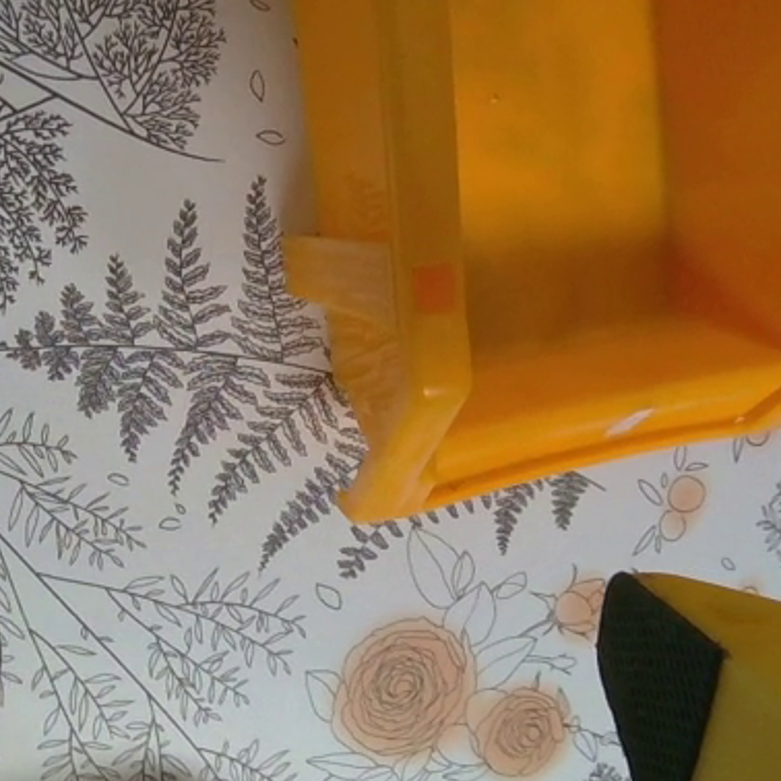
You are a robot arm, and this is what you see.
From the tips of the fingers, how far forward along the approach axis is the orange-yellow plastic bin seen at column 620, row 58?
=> Approximately 0.151 metres.
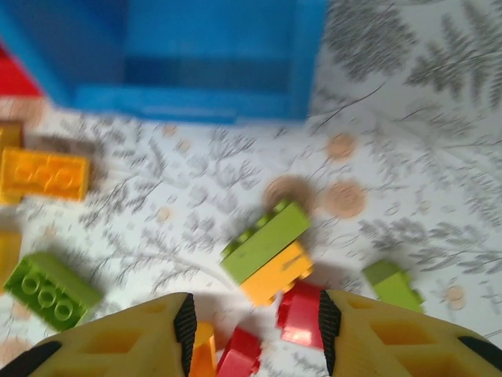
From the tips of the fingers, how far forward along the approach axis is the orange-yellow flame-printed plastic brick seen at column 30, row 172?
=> Approximately 0.140 metres.
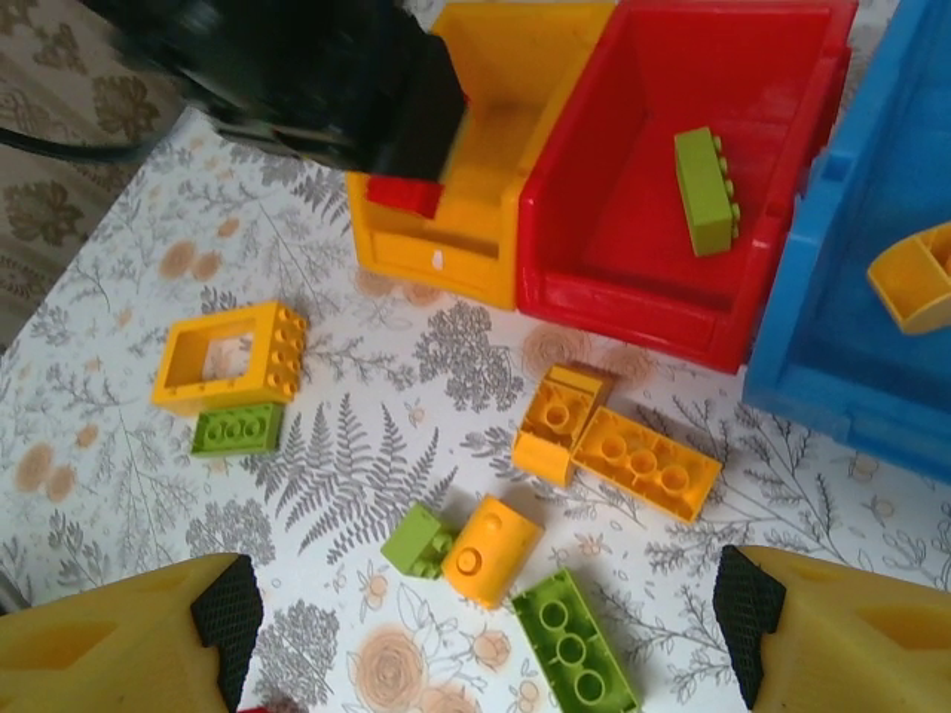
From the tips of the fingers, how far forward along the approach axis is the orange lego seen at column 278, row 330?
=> Approximately 0.290 metres.
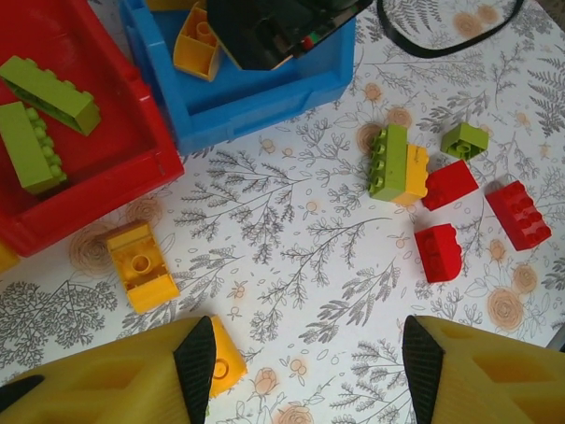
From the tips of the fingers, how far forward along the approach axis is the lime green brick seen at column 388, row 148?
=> Approximately 0.243 metres.
